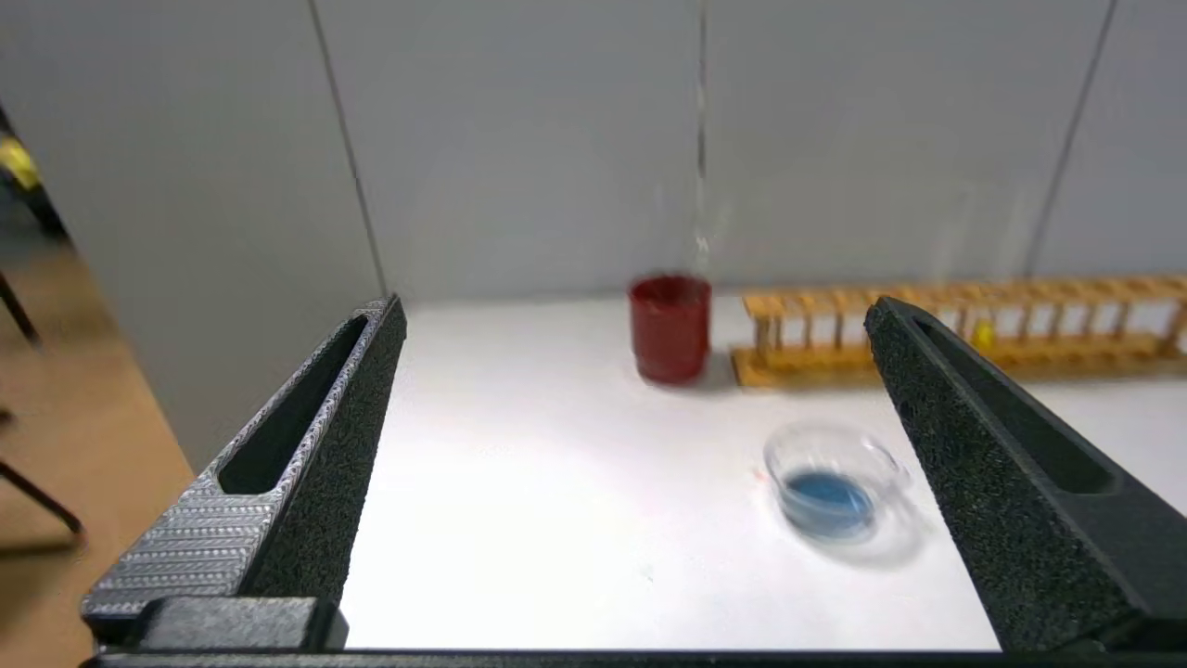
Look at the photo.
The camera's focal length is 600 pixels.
Prompt: Hey, how wide's the dish? [centimeters] Digits only.
Response: 9.7

